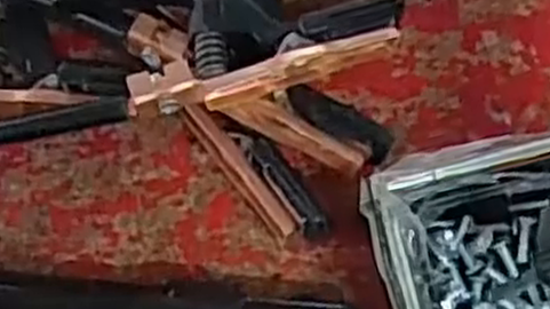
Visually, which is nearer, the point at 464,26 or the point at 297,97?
the point at 297,97

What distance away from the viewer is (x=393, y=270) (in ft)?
0.96

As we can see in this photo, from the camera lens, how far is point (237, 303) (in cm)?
30.3

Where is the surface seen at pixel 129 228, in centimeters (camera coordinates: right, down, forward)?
(-5.4, 2.8, 34.0)

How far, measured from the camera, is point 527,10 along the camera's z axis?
36.5 centimetres

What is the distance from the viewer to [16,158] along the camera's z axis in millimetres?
348

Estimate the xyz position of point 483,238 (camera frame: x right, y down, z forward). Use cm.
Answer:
(7.3, 3.0, 32.0)

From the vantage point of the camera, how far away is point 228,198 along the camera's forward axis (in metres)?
0.34

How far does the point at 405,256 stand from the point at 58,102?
139 mm

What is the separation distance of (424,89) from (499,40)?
3.7cm

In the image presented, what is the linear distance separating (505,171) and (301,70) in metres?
0.08

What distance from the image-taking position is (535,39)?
0.36 meters

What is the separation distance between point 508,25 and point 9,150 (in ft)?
0.66

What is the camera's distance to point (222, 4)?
0.32 metres

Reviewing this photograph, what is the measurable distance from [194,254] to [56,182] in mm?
60

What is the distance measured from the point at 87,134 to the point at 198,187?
0.159ft

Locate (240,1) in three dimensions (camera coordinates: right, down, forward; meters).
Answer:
(-0.012, -0.053, 0.317)

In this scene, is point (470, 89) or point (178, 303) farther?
point (470, 89)

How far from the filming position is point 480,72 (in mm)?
358

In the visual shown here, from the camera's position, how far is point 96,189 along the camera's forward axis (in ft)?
1.13

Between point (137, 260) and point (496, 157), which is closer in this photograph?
point (496, 157)
